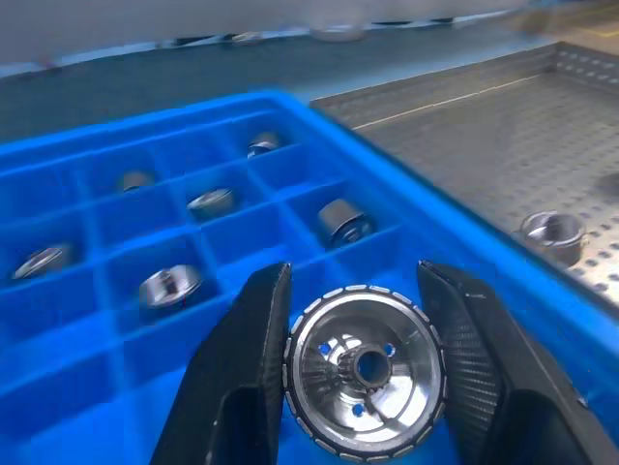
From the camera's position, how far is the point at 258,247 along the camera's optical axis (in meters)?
0.236

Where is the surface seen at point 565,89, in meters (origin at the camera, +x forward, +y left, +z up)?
(0.492, -0.328, 0.186)

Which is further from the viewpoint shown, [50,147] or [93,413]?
[50,147]

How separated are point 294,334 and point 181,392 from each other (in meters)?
0.034

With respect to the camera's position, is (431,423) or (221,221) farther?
(221,221)

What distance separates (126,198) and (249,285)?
0.181 metres

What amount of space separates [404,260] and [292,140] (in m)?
0.143

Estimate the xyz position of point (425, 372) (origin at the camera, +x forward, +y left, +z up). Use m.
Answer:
(0.092, -0.027, -0.034)

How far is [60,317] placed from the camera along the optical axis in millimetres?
189

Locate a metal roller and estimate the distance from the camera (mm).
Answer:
(367, 370), 93 mm

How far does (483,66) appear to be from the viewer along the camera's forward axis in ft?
1.526

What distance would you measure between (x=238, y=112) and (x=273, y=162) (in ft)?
0.201

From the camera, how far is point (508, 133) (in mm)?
393

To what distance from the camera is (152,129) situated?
0.281 meters

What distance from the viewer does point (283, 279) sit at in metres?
0.100

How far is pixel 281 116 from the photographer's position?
0.318m

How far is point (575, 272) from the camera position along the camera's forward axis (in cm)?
24.2
